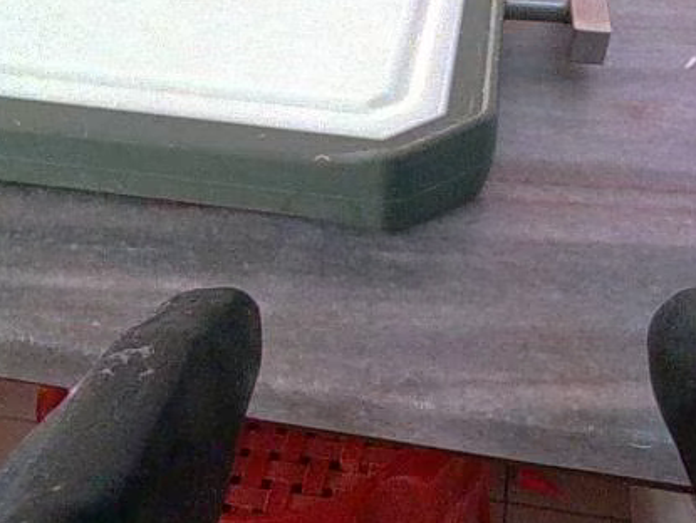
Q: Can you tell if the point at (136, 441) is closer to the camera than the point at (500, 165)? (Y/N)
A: Y
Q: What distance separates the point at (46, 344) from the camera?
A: 0.146 meters
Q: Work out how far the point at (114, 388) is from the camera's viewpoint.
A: 0.072 meters
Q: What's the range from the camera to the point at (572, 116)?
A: 0.194 meters
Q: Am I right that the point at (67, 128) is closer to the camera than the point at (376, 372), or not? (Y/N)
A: N
